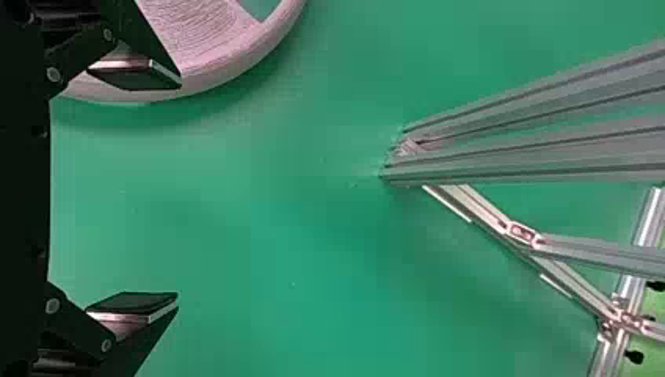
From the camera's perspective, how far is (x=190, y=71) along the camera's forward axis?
217mm

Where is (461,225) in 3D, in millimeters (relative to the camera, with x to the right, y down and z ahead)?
(136, 36, 361)

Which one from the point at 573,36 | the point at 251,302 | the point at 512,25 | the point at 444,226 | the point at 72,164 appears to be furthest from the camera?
the point at 573,36

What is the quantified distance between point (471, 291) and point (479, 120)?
0.212 metres

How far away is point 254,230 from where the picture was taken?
0.279m

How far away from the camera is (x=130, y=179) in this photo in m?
0.244

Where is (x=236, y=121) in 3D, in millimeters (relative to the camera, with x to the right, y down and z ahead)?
(-79, -56, 273)

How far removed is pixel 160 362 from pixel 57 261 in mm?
102

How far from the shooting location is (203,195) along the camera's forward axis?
0.263m

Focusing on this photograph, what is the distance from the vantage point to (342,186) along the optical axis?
1.012 ft

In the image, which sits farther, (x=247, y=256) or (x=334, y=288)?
(x=334, y=288)

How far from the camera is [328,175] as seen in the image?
30.4 centimetres

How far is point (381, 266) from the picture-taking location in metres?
0.324

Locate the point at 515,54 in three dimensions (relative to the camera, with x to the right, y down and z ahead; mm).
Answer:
(211, -161, 392)

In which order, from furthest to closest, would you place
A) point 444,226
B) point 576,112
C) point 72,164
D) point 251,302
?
point 444,226 > point 251,302 > point 72,164 > point 576,112

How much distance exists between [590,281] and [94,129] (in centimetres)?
57.4

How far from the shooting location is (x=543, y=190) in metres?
0.414

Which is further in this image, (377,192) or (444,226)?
(444,226)

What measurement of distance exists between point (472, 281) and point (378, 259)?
12.1cm

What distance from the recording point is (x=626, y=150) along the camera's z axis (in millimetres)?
135

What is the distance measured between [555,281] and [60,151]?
499 millimetres

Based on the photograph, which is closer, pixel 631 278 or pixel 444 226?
pixel 444 226

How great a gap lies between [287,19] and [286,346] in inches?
10.36
